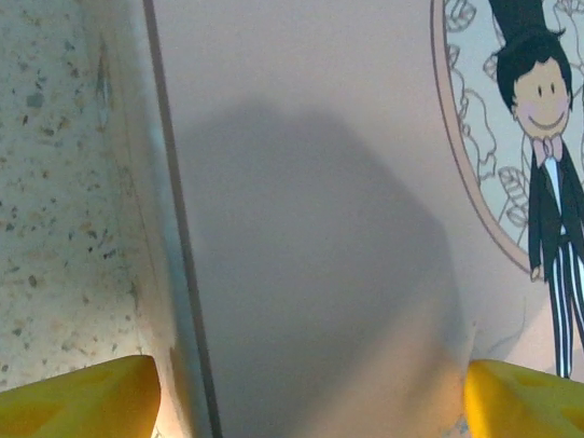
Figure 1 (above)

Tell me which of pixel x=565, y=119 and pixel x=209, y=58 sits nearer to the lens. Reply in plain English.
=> Pixel x=209, y=58 is nearer.
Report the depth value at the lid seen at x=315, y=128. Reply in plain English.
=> Somewhere near 3.0 inches.
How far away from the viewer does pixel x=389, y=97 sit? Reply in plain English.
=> Roughly 3.3 inches from the viewpoint.
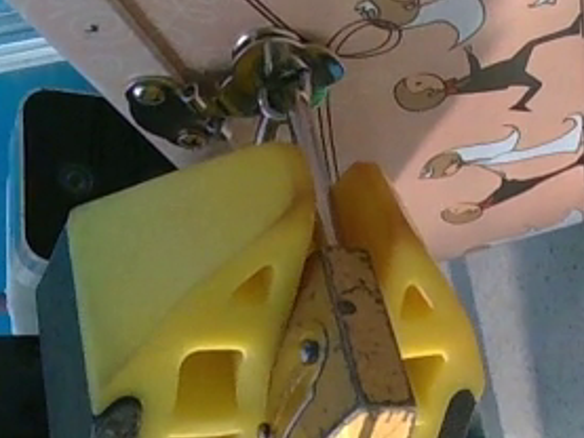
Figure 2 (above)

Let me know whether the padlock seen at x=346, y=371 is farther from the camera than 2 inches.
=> yes
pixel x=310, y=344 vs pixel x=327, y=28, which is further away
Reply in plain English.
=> Pixel x=327, y=28 is deeper.
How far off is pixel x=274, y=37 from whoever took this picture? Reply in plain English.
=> 5.4 inches from the camera.
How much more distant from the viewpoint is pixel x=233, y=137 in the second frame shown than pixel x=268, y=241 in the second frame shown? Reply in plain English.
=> 2.0 inches farther.
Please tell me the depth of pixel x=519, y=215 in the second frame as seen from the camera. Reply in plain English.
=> About 8.7 inches.
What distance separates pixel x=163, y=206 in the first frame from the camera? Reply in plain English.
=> About 2.6 inches from the camera.
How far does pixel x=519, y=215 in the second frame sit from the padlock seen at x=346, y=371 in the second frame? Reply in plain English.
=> Just about 5.5 inches.
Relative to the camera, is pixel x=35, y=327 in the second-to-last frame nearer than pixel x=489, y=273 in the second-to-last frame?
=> no
